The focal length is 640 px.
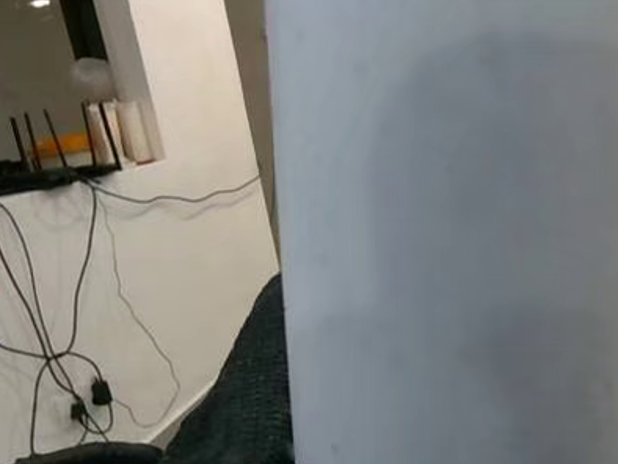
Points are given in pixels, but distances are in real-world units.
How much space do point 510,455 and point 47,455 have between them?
0.816 feet

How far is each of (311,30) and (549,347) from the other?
0.04 meters

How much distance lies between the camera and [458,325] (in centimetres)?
5.6

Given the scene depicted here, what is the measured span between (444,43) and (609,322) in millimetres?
29

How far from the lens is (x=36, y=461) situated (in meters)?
0.26

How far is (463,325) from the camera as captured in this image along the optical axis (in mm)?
56

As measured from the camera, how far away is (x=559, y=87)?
51 mm

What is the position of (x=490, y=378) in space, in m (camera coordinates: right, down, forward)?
(0.016, 0.013, 0.056)

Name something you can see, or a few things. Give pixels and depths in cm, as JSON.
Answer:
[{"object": "leg", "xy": [491, 248], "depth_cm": 5.4}]

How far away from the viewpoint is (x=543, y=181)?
0.172 ft

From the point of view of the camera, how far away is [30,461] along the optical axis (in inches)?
10.02

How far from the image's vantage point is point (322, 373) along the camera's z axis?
0.193 ft

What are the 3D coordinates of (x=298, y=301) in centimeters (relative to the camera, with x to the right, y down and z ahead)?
(-0.1, 0.7, 6.1)

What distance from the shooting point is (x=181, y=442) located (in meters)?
0.07
